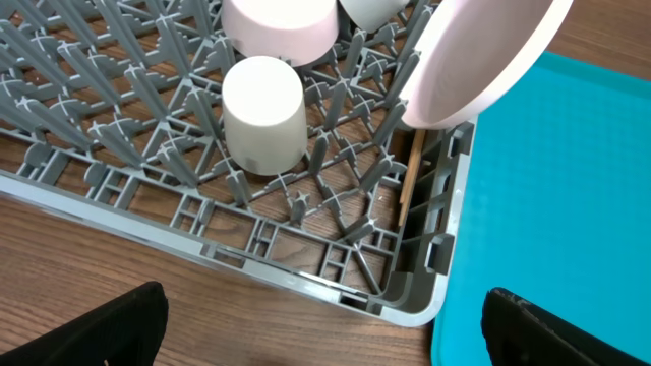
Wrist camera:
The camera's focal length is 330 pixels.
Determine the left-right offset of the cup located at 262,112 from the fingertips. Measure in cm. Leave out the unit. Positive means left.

4.4

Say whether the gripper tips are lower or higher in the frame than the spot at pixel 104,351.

higher

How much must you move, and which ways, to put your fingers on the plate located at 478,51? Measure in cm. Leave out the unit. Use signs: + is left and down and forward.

[-13.8, -4.9, 25.2]

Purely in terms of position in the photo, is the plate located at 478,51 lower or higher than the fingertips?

higher

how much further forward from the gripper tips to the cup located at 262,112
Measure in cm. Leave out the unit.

15.7

